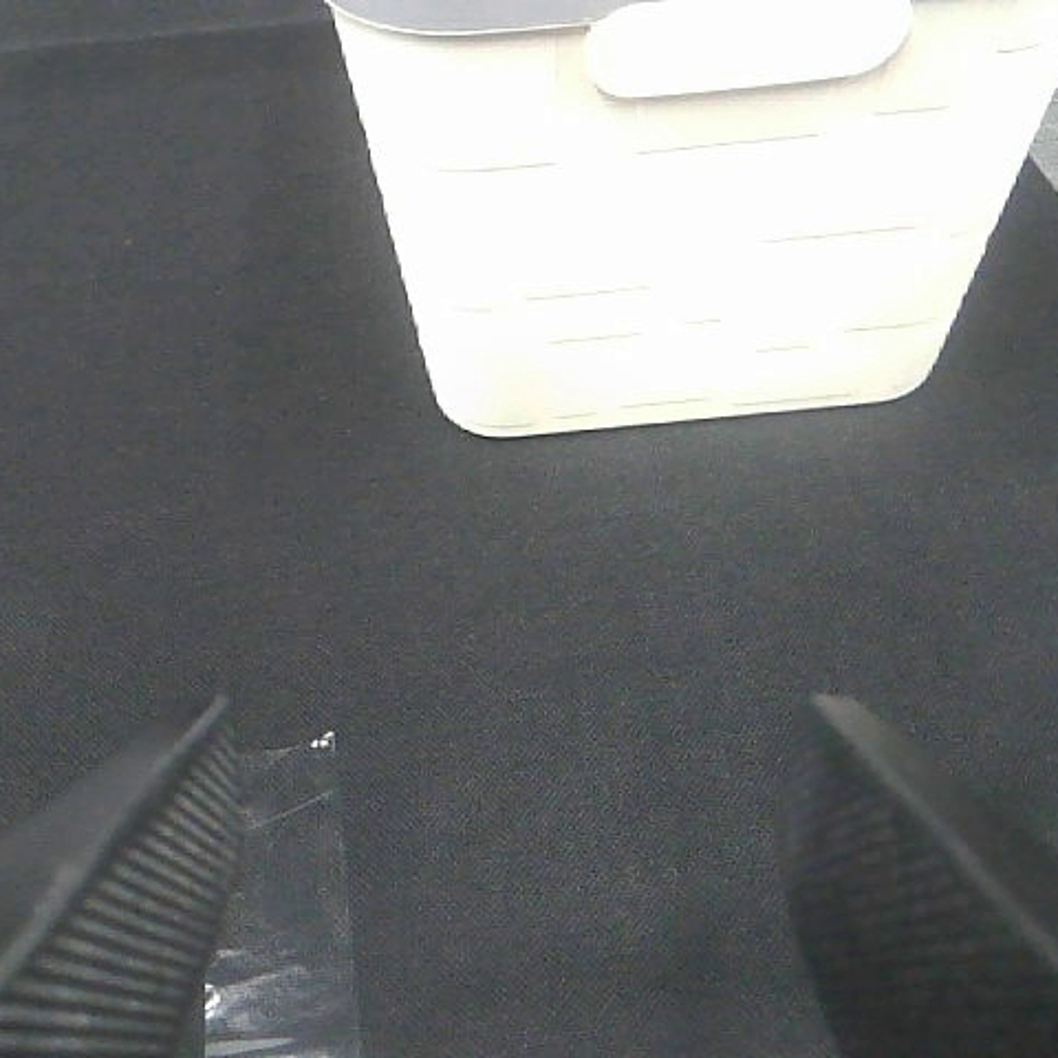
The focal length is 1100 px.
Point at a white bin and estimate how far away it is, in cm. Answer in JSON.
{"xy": [686, 210], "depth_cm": 36.5}
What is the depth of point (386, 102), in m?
0.330
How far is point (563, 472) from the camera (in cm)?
45.2
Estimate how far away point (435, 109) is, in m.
0.326
